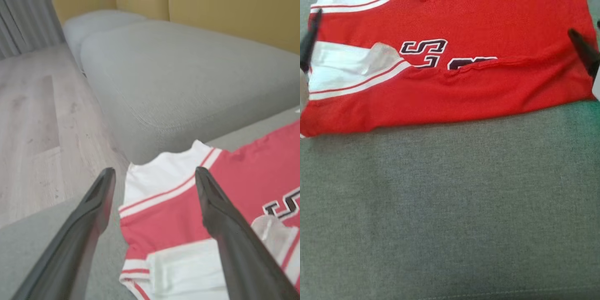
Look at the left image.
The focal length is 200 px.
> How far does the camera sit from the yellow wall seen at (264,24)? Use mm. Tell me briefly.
The estimated depth of the yellow wall seen at (264,24) from the camera is 710 millimetres.
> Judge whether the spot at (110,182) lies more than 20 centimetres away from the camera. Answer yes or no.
No
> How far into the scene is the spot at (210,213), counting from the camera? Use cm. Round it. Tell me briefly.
In this image, the depth of the spot at (210,213) is roughly 8 centimetres.
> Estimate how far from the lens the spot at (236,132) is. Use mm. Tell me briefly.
The spot at (236,132) is at a depth of 353 millimetres.
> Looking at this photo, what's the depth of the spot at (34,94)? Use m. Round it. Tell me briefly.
The spot at (34,94) has a depth from the camera of 1.59 metres.
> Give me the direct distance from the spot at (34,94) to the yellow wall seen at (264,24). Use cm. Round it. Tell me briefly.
Going straight from the spot at (34,94) to the yellow wall seen at (264,24) covers 157 centimetres.
